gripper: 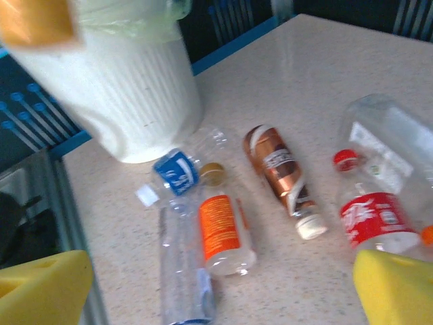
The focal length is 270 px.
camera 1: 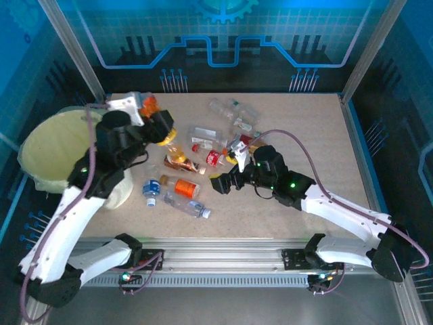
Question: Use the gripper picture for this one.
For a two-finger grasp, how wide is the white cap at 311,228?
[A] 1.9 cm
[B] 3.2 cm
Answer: B

